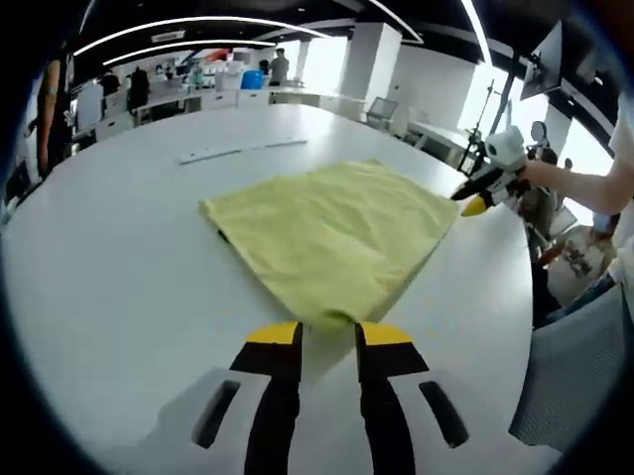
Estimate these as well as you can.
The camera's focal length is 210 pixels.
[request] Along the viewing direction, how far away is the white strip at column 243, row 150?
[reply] 376 mm
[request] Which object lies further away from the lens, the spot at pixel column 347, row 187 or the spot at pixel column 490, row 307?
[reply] The spot at pixel column 347, row 187
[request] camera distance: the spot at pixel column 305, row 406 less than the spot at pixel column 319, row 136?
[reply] Yep
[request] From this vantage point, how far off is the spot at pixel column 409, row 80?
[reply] 3508 mm
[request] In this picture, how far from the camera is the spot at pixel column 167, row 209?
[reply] 212 mm
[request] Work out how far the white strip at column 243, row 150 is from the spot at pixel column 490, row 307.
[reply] 479 mm
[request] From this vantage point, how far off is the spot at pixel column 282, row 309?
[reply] 153 mm
